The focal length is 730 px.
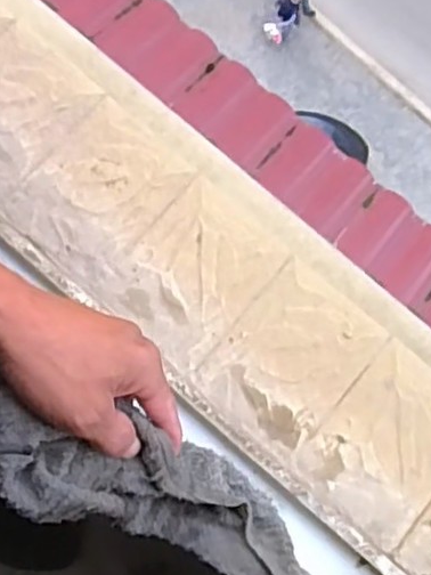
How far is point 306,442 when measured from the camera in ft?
1.821

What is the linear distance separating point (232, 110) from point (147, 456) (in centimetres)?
100.3

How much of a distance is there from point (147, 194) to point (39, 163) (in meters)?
0.089

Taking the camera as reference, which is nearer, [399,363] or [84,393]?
[84,393]

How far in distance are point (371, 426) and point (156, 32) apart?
3.358 ft

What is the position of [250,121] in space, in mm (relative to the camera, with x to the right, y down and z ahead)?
(64, -311, 1358)

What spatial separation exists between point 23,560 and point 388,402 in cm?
82.2

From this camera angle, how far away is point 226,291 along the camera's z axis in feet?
1.867

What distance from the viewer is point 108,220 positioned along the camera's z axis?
56.5 cm

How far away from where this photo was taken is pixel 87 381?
0.399 meters

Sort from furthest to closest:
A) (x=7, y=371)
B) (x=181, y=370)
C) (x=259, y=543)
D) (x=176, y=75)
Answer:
(x=176, y=75) → (x=181, y=370) → (x=259, y=543) → (x=7, y=371)

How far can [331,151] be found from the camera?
1375 millimetres

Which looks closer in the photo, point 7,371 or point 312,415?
point 7,371

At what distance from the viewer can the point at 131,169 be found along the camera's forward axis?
1.881 feet

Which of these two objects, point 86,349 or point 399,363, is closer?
point 86,349

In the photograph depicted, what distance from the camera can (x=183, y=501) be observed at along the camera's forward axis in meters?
0.497

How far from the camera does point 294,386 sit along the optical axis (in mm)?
560

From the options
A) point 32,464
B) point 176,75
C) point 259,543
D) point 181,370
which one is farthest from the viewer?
point 176,75

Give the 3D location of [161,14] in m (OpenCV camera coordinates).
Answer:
(-0.104, -0.523, 1.374)

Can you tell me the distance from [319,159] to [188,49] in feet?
1.058

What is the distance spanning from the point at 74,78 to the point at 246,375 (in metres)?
0.278

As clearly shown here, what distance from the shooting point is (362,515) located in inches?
21.65

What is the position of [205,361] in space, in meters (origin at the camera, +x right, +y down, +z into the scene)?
(-0.008, 0.056, 0.557)
